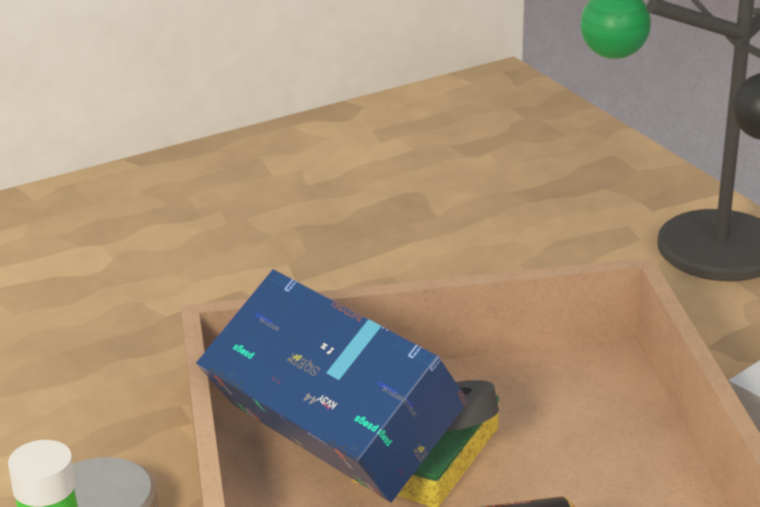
(1) Need to know the nearer one: the ball at x=615, y=27 or the box at x=334, y=383.
Solution: The box
(2) Looking at this photo, what's the depth of the spot at x=241, y=418? Measure in m.
Solution: 1.31 meters
(3) Tell me how far into the scene the spot at x=751, y=57 sits, measured from the camera. Measure in m.
Solution: 3.56 meters
(4) Given the spot at x=549, y=11 and the spot at x=551, y=154, return the one farther from the camera.
Solution: The spot at x=549, y=11
